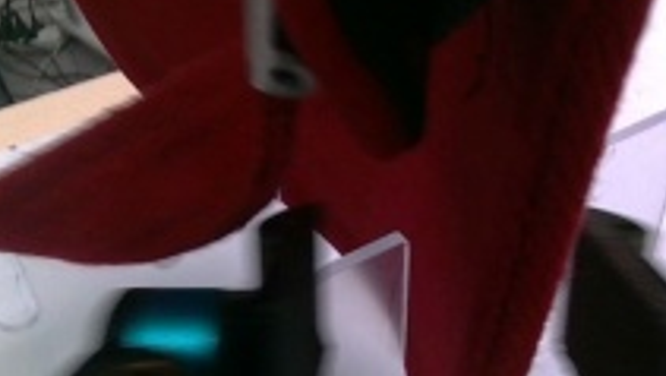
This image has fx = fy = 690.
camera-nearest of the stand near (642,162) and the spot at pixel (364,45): spot at pixel (364,45)
